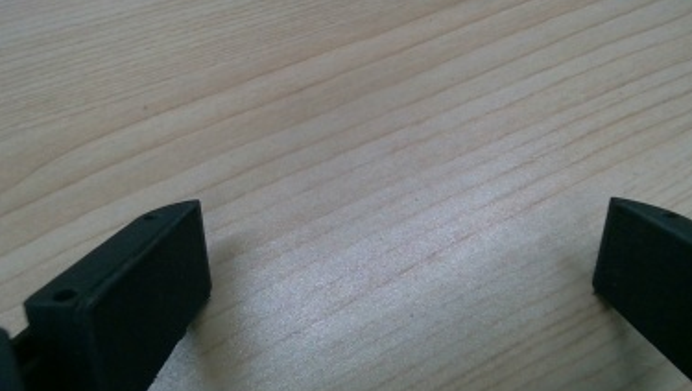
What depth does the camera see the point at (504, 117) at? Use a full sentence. The point at (504, 117) has a depth from the camera of 15.5 cm.
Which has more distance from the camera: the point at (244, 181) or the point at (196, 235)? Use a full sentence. Given the point at (196, 235) and the point at (244, 181), the farther one from the lens is the point at (244, 181).
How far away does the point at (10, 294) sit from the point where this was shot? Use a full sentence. The distance between the lens and the point at (10, 294) is 13.2 cm.
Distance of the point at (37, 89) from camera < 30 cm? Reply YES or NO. YES
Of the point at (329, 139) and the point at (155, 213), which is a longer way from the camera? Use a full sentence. Of the point at (329, 139) and the point at (155, 213), the camera is farther from the point at (329, 139).
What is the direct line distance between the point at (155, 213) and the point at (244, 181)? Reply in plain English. Straight-line distance, the point at (155, 213) to the point at (244, 181): 6.0 cm.
